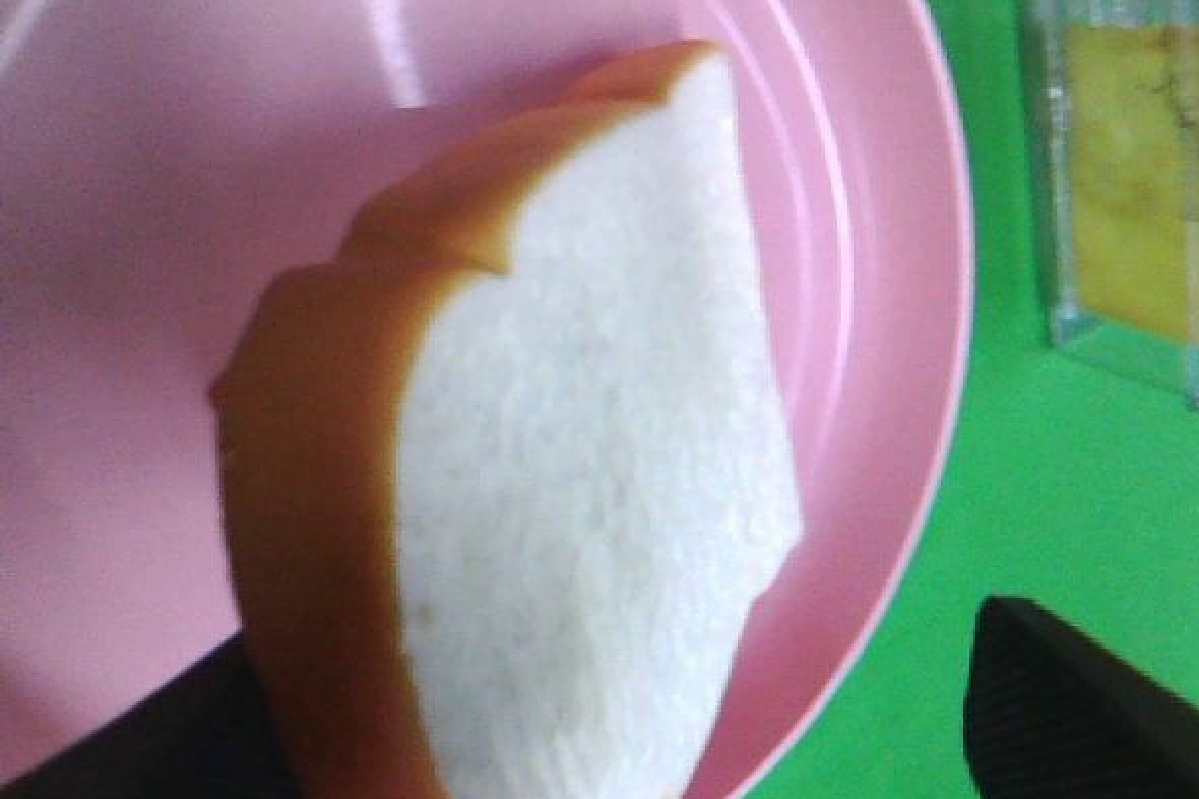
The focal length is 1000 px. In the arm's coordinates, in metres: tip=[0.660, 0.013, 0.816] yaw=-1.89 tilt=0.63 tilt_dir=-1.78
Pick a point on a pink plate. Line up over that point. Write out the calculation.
Pink plate: pixel (200, 118)
Where the gripper would land: (403, 490)
Gap right in the picture ≈ -0.025 m
Gap up in the picture ≈ 0.061 m
Picture right, in the arm's axes = (cos(yaw), sin(yaw)) = (cos(-1.89), sin(-1.89)) = (-0.314, -0.949)
Picture up, in the arm's axes = (-sin(yaw), cos(yaw)) = (0.949, -0.314)
Move = gap right * picture right + gap up * picture up = -0.025 * (-0.314, -0.949) + 0.061 * (0.949, -0.314) = (0.066, 0.005) m
Goal = tip + move = (0.660, 0.013) + (0.066, 0.005) = (0.726, 0.018) m
Distance to move = sqrt(0.066^2 + 0.005^2) = 0.066 m
Lined up already (within 0.02 m)? 0.066 >= 0.02, so no
